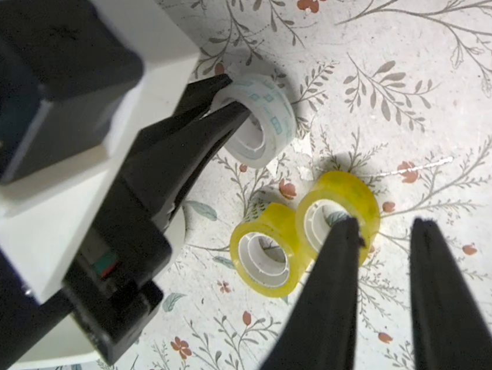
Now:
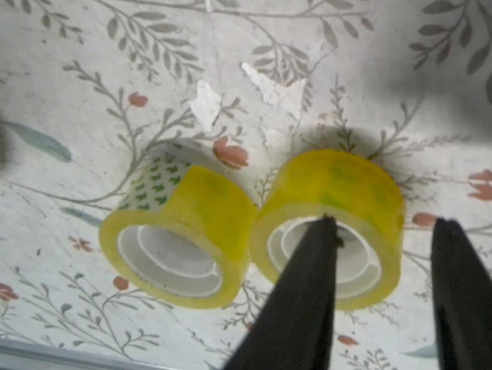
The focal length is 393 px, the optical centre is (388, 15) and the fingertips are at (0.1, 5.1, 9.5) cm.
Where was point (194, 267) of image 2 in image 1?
[278, 268]
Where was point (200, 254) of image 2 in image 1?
[280, 255]
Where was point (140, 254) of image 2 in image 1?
[251, 264]
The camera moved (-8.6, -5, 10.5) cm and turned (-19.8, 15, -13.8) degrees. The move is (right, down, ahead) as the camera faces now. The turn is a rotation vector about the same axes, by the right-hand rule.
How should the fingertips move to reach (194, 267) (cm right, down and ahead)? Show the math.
In image 1: (278, 268)
Lens distortion: small
Corrected for the turn = (278, 268) rotated by (19.8, -15, 13.8) degrees = (137, 82)
Shift in y = 82 - 267 = -185 px
Pixels from centre = 82 - 15 = 67 px
Depth = (focal length * move down - pixels from centre * move ahead) / shift = (393 * (-5) - 67 * 10.5) / (-185) = (-1965 - 703.5) / (-185) = -2668.5 / (-185) = 14.4 cm
Right of the camera ≈ -7.1 cm
Down from the camera ≈ 8.6 cm
From the fingertips = (right, down, depth) - fingertips = (-7.1, 8.6, 14.4) - (0.1, 5.1, 9.5) = (-7.2, 3.5, 4.9) cm
Between the fingers? no
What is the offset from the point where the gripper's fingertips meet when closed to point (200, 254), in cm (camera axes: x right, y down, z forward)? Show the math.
In image 1: (280, 255)
Lens distortion: small
Corrected for the turn = (280, 255) rotated by (19.8, -15, 13.8) degrees = (141, 71)
Shift in y = 71 - 254 = -183 px
Pixels from centre = 71 - 15 = 56 px
Depth = (focal length * move down - pixels from centre * move ahead) / shift = (393 * (-5) - 56 * 10.5) / (-183) = (-1965 - 588) / (-183) = -2553 / (-183) = 14.0 cm
Right of the camera ≈ -6.6 cm
Down from the camera ≈ 8.0 cm
From the fingertips = (right, down, depth) - fingertips = (-6.6, 8.0, 14.0) - (0.1, 5.1, 9.5) = (-6.7, 2.9, 4.5) cm
Between the fingers? no
